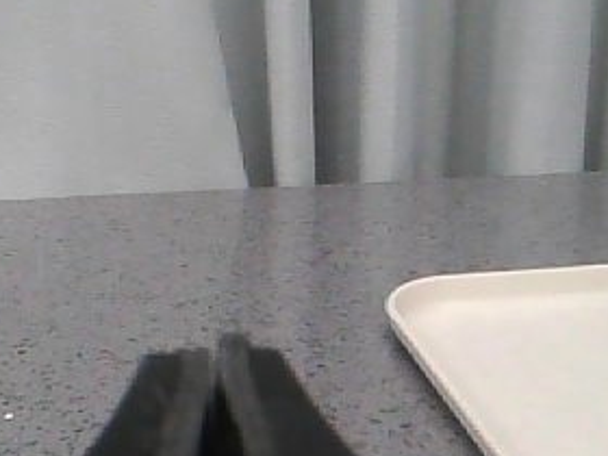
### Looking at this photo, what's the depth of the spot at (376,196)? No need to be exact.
About 63 cm.

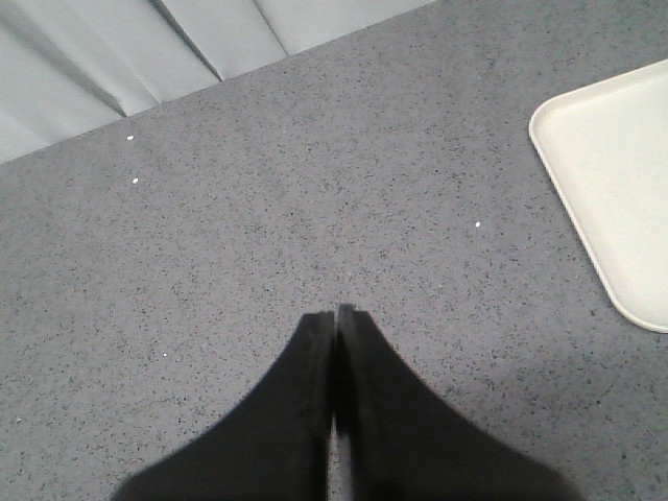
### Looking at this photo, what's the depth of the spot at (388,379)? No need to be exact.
About 8 cm.

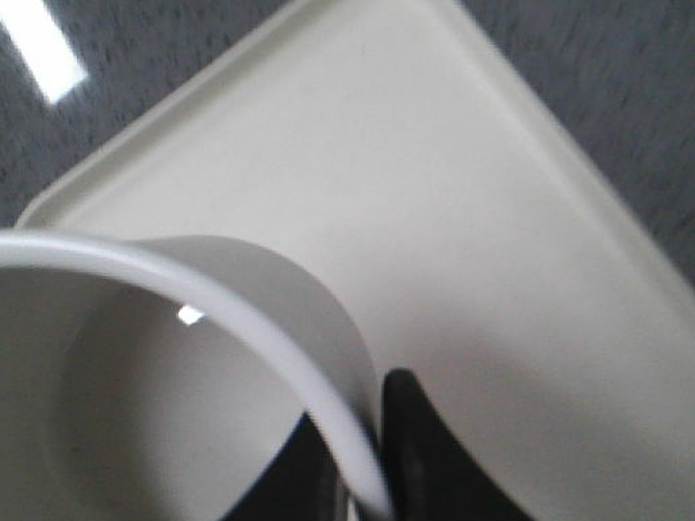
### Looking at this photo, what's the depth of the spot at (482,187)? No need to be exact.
About 27 cm.

